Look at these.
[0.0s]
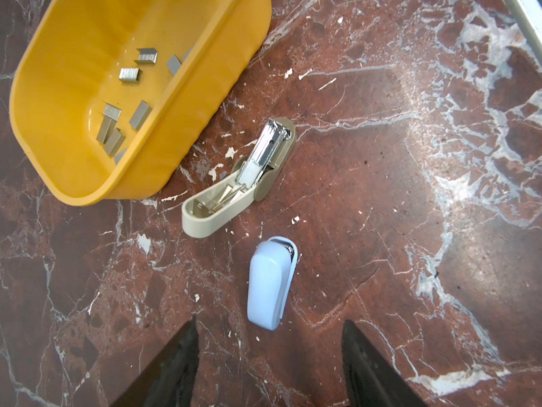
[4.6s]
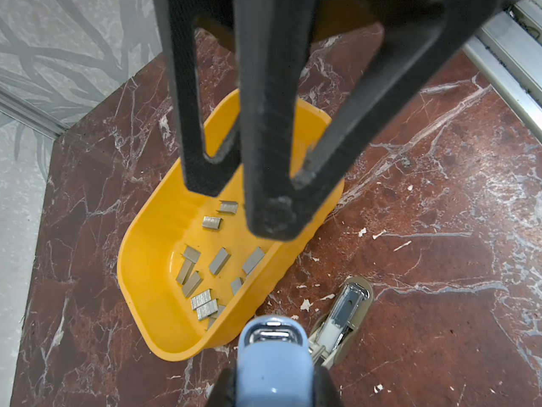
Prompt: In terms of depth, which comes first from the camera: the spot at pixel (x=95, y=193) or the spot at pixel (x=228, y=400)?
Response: the spot at pixel (x=228, y=400)

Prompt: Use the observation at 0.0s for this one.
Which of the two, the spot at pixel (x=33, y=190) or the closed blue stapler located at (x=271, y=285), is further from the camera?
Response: The spot at pixel (x=33, y=190) is farther.

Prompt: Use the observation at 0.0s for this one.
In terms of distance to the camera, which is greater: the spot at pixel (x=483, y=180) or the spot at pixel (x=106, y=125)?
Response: The spot at pixel (x=106, y=125) is farther.

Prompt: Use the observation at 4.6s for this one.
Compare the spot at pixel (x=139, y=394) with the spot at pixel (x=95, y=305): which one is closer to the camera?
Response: Looks like the spot at pixel (x=139, y=394).

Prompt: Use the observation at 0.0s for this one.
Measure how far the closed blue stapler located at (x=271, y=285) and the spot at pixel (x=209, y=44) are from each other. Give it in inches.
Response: Somewhere around 6.1 inches.

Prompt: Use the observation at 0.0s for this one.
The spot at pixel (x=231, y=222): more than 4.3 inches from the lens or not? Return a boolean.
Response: True

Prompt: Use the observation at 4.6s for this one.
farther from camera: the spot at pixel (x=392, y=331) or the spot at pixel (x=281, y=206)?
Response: I'd go with the spot at pixel (x=392, y=331).

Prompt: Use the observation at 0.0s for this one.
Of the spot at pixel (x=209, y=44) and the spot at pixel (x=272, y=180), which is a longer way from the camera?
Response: The spot at pixel (x=272, y=180) is further away.

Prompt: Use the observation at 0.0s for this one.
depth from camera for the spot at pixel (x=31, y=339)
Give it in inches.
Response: Its depth is about 10.8 inches.

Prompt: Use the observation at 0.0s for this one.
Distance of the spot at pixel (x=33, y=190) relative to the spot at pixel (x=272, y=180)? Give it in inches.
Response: Approximately 12.8 inches.

